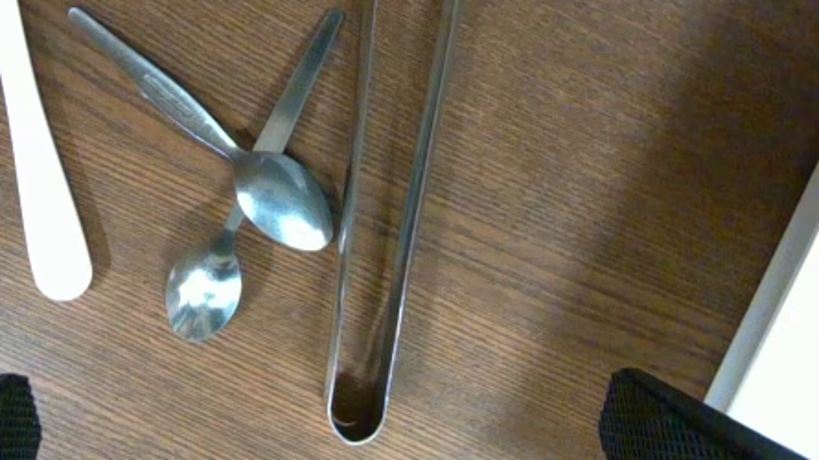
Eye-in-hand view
Q1. Where is the slim metal utensil handle at pixel column 361, row 429 vertically relative to where my hand is pointing, in the wrist camera image (cm)?
A1. 11.1 cm down

Q2. Camera view: the long metal handle at pixel column 161, row 89 left or right of the gripper?
A2. left

Q3. How far does the hand have to reach forward to get level with the slim metal utensil handle at pixel column 361, row 429 (cm)?
A3. 9.6 cm

Q4. Is the steel spoon at pixel column 282, row 203 rightward of where the gripper currently is?
A4. no

Q5. In which lateral direction, left or right, does the slim metal utensil handle at pixel column 361, row 429 sit relative to the gripper?
A5. right

Q6. What forward advance puts the fingertips level with the long metal handle at pixel column 161, row 89 (cm)?
A6. 15.3 cm

Q7. For the long metal handle at pixel column 161, row 89, give the up-or-down offset from the gripper's boresight in the wrist image. Give it in cm.
A7. 0.7 cm up

